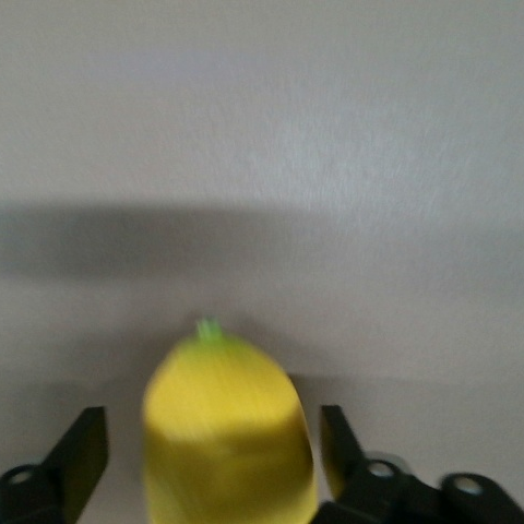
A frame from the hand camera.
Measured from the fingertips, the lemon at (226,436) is 4.0 centimeters away.
